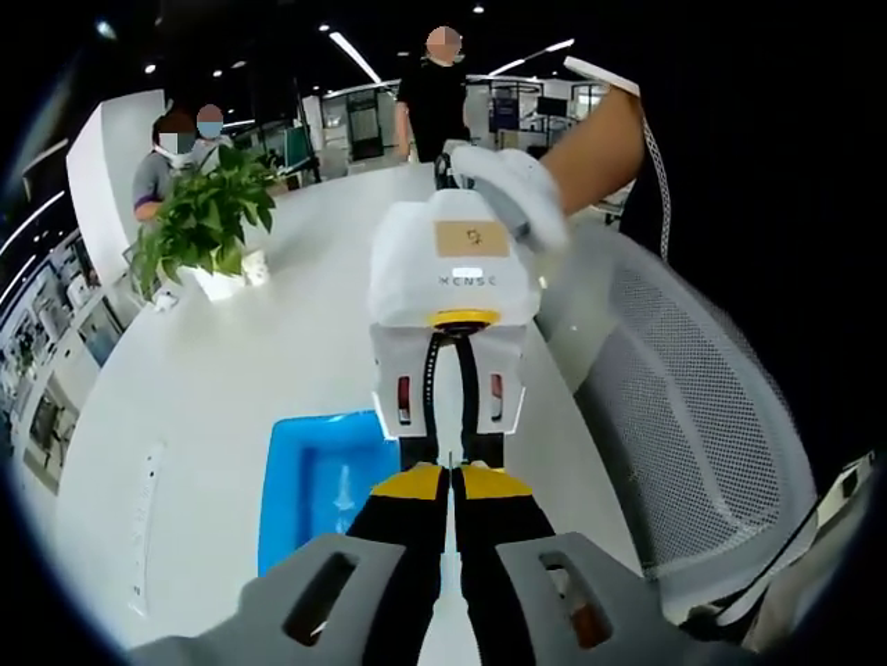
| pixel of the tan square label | (473, 239) |
